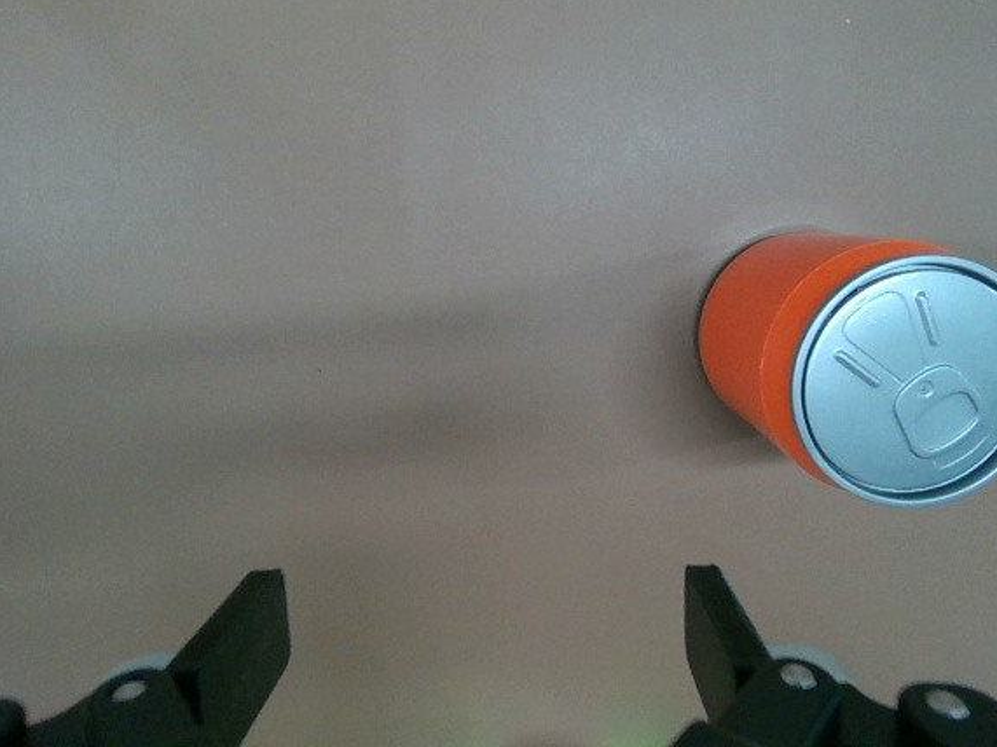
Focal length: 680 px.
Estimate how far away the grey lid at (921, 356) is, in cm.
45.3
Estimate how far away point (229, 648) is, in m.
0.122
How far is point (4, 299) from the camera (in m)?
0.616
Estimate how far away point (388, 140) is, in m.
0.594
